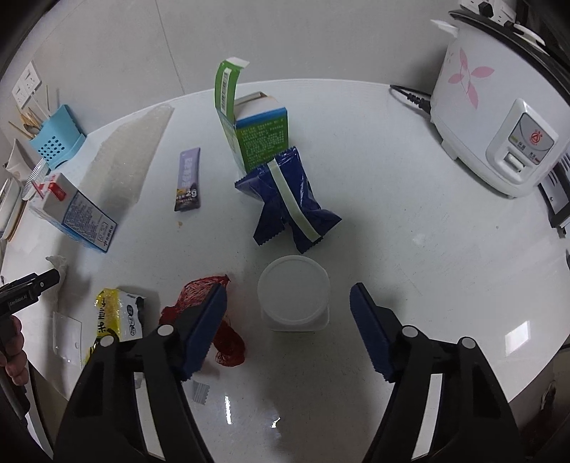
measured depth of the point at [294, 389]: 5.4 inches.
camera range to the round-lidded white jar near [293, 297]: 4.1 inches.
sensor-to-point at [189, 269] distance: 7.2 inches.
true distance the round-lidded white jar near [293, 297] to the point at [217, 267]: 4.1 inches.
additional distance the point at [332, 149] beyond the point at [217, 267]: 2.4 inches.
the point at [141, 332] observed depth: 5.5 inches.
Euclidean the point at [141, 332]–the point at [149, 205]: 5.7 inches.
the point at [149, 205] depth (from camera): 8.6 inches.
